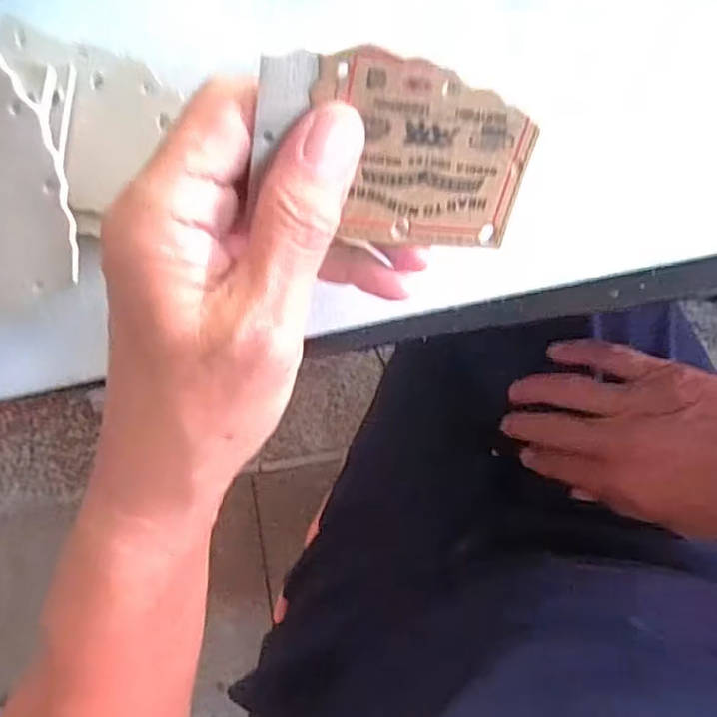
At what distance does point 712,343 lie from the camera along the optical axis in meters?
0.942

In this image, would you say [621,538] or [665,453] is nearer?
[665,453]

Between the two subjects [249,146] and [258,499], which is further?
[258,499]

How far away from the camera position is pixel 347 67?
167mm

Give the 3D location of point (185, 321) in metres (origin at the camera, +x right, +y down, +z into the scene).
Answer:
(-0.045, -0.010, 0.168)

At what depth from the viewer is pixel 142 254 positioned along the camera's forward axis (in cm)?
16.5

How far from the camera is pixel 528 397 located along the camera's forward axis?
0.389 metres

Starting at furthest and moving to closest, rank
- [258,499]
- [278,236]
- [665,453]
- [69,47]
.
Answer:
[258,499] → [665,453] → [69,47] → [278,236]

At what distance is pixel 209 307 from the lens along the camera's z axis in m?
0.169

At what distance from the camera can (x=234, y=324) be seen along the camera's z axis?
16.7 centimetres

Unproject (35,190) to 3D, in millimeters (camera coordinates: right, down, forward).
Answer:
(-115, -60, 227)

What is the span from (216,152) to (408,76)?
0.055m

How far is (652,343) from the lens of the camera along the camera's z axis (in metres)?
0.381

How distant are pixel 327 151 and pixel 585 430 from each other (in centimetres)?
25.3

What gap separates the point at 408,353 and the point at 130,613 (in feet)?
1.059

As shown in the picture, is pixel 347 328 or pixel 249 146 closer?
pixel 249 146

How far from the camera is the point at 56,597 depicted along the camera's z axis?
7.82 inches

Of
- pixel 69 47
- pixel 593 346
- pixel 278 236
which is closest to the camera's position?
pixel 278 236

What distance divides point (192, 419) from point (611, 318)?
11.52 inches

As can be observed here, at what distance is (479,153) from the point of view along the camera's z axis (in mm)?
190

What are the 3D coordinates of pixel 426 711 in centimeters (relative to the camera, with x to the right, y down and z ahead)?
(2.8, 14.6, 26.5)

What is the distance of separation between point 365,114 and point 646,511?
261 mm

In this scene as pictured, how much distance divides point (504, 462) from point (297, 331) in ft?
0.964
